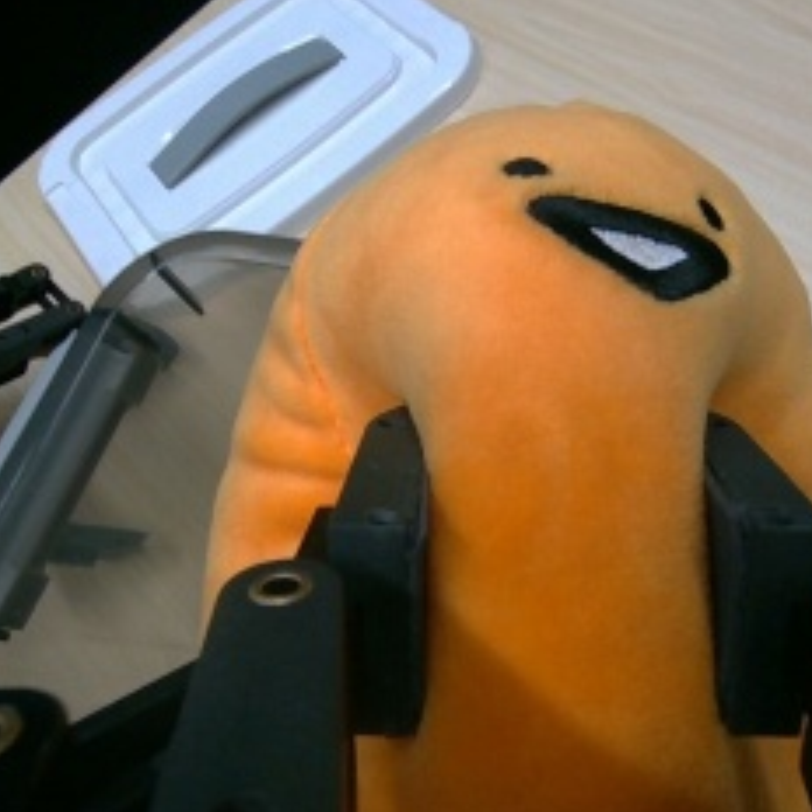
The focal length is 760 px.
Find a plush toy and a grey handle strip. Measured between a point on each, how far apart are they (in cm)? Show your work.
Plush toy: at (540, 288), depth ≈ 8.3 cm
Grey handle strip: at (257, 89), depth ≈ 42.2 cm
Difference in the image plane ≈ 21.2 cm
Depth difference = 42.2 - 8.3 = 33.9 cm
Straight-line distance = sqrt(difference in the image plane^2 + depth difference^2) = sqrt(21.2^2 + 33.9^2) = 40.0 cm
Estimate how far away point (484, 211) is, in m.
0.09
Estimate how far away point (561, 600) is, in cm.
7.8
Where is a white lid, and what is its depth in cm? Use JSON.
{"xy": [327, 131], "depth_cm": 41.1}
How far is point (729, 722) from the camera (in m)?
0.08
